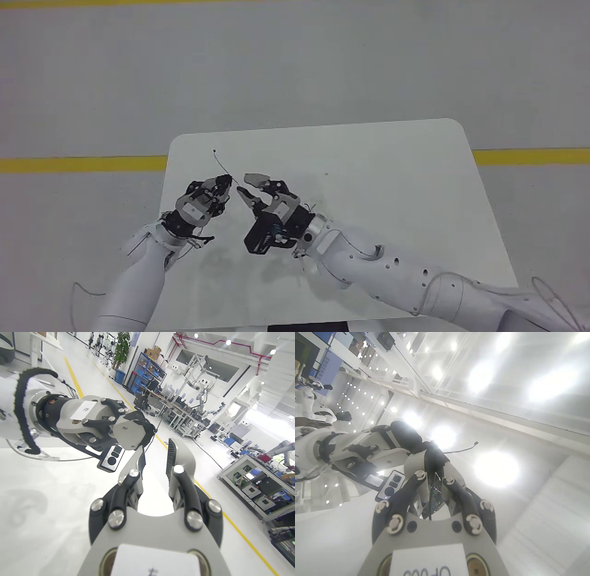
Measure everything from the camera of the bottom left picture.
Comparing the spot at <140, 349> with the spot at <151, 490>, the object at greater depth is the spot at <140, 349>.
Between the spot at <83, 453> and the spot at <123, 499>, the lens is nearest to the spot at <123, 499>.
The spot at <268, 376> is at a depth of 4.01 m.
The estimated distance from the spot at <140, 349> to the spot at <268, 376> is 5.25 m.
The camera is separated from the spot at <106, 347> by 5.36 m.
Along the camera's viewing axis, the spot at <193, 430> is 4.50 m out.
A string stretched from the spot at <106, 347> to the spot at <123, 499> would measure 7.86 m.
